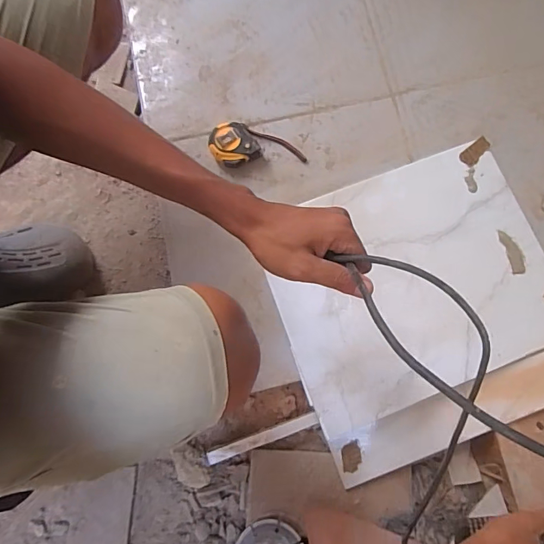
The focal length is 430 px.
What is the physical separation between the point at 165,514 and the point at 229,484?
9.8cm

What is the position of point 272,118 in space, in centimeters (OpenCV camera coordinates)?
(0.5, -25.4, 69.6)

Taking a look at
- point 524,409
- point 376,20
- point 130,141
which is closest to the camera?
point 130,141

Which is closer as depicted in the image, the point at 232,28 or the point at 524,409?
the point at 524,409

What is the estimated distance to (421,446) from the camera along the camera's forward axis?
597mm

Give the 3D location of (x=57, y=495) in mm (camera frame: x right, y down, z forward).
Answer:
(-297, 314, 678)

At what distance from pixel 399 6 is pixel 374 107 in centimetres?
19.9

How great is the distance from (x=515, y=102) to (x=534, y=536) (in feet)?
2.02

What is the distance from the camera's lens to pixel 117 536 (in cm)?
65.1

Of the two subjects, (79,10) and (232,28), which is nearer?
(79,10)

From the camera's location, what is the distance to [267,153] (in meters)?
0.68

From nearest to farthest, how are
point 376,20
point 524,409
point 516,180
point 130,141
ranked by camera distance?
point 130,141 → point 524,409 → point 516,180 → point 376,20

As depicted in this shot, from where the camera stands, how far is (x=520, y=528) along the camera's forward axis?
0.46 meters

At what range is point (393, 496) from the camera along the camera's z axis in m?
0.61

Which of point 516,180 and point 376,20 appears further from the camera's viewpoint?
point 376,20

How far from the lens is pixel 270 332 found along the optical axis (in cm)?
63.0

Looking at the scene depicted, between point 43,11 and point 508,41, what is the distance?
0.69m

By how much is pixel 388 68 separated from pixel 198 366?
608mm

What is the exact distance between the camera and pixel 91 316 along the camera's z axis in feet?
1.17

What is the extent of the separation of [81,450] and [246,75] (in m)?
0.59

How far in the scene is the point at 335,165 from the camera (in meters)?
0.67

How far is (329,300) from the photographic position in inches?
24.67

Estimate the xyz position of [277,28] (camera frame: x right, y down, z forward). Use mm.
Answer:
(13, -420, 720)
